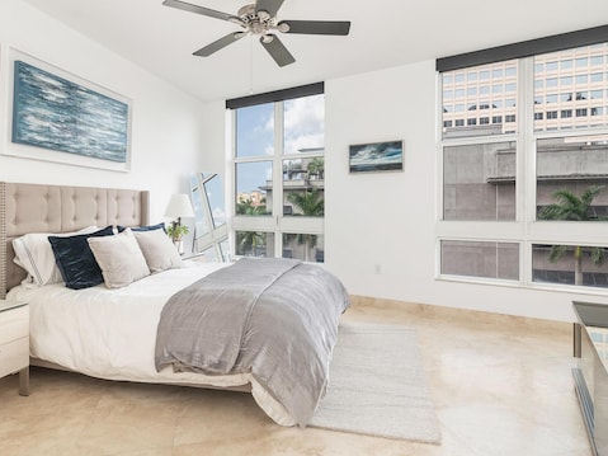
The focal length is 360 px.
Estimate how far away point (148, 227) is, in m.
3.719
